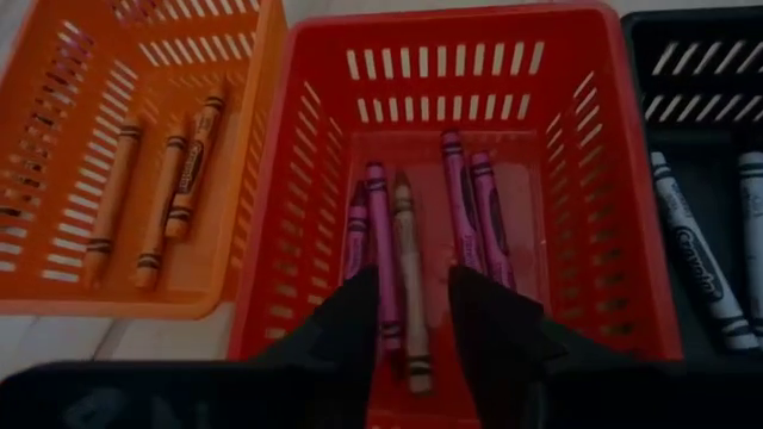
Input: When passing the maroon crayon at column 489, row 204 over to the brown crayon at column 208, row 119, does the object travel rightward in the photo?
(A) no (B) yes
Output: A
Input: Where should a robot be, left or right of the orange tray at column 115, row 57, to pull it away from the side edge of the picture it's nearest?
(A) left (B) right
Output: B
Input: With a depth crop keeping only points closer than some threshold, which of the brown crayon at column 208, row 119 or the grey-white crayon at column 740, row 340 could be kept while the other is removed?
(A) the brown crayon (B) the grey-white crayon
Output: B
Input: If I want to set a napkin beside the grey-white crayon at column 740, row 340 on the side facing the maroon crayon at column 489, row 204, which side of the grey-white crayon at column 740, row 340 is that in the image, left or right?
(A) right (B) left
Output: B
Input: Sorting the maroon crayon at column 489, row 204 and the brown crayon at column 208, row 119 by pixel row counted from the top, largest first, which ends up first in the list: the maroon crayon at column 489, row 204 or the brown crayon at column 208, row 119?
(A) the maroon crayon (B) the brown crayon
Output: A
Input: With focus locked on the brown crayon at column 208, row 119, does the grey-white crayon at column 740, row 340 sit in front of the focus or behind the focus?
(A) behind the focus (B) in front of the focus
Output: B
